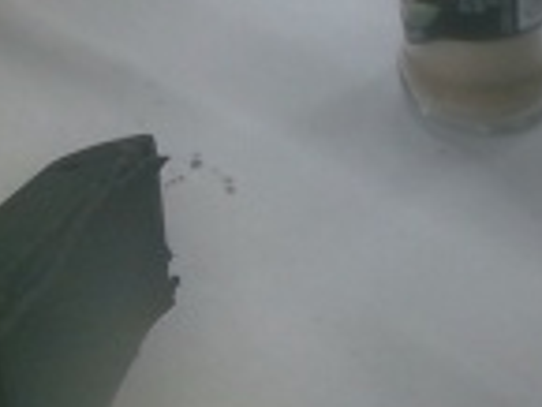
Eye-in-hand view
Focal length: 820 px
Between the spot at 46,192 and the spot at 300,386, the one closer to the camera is the spot at 46,192.
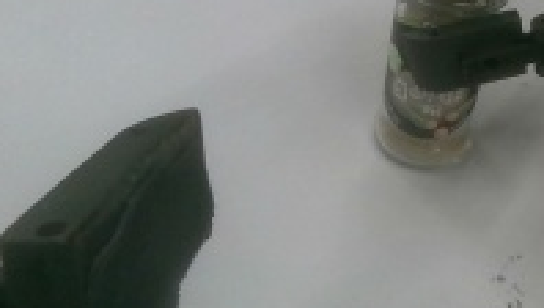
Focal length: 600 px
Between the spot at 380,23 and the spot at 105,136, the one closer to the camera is the spot at 105,136.
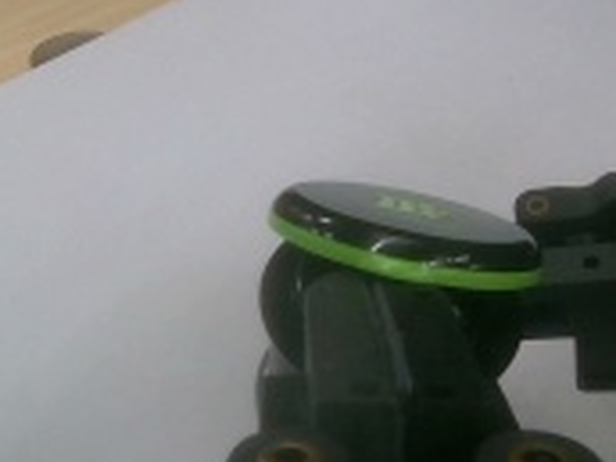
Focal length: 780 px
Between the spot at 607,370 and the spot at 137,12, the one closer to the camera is the spot at 607,370.
